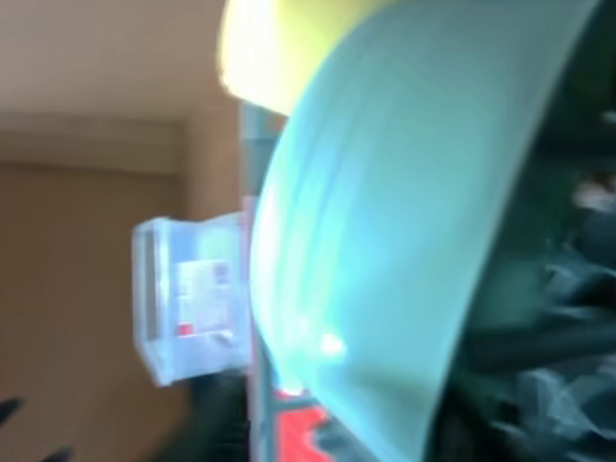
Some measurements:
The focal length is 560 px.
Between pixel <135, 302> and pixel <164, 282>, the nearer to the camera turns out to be pixel <164, 282>.
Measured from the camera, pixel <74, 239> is 1.104 m away.
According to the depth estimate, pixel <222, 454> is 0.076 m from the camera.
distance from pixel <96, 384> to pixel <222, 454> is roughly 1.117 m
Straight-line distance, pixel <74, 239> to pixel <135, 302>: 0.171 m.
